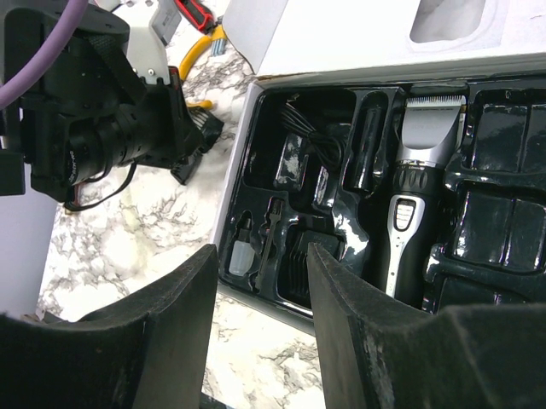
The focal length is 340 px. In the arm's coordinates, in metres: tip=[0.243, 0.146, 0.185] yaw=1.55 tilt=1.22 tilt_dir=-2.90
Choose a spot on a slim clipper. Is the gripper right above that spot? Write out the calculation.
Slim clipper: pixel (431, 138)
Spot straight below the gripper: (363, 267)
Gap right in the picture ~ 0.056 m
Gap up in the picture ~ 0.086 m
Picture right, in the arm's axes = (cos(yaw), sin(yaw)) = (cos(1.55), sin(1.55)) = (0.021, 1.000)
Picture up, in the arm's axes = (-sin(yaw), cos(yaw)) = (-1.000, 0.021)
Move = gap right * picture right + gap up * picture up = 0.056 * (0.021, 1.000) + 0.086 * (-1.000, 0.021) = (-0.085, 0.058) m
Target = tip + move = (0.243, 0.146) + (-0.085, 0.058) = (0.158, 0.204) m
Length of the move = sqrt((-0.085)**2 + 0.058**2) = 0.103 m
Lined up (within 0.02 m)? 0.103 >= 0.02, so no
